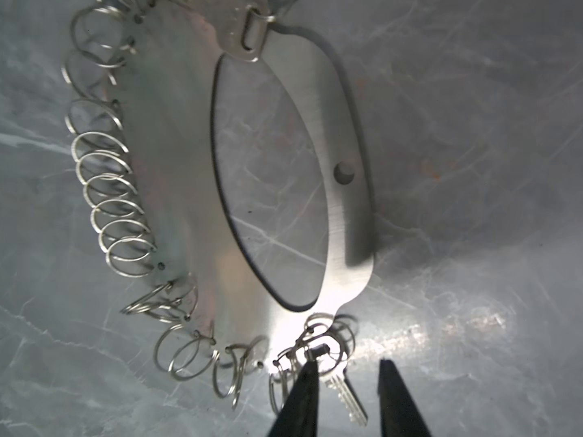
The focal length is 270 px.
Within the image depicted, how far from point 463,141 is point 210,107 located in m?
0.11

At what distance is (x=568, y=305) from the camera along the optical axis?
95 millimetres

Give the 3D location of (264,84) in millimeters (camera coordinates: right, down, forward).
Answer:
(-10, -55, 125)

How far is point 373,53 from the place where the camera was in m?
0.11

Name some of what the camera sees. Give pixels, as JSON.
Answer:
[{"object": "keyring", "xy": [174, 173]}, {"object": "stiff little key", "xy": [350, 398]}]

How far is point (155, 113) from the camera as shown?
14.7 centimetres

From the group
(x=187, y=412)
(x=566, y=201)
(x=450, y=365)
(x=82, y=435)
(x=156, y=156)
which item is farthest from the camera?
(x=82, y=435)

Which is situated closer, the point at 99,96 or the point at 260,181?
the point at 260,181

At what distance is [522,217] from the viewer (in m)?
0.10

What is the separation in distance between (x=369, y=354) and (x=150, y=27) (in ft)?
0.58

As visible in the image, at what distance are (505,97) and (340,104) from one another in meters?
0.07

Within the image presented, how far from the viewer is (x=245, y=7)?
121 mm

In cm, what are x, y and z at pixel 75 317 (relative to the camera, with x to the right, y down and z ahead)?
(-12.5, 5.6, 19.5)

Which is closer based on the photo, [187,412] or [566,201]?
[566,201]

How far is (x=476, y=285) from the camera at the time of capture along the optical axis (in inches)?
4.20

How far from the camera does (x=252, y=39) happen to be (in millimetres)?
122

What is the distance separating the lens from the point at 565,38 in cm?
8.1
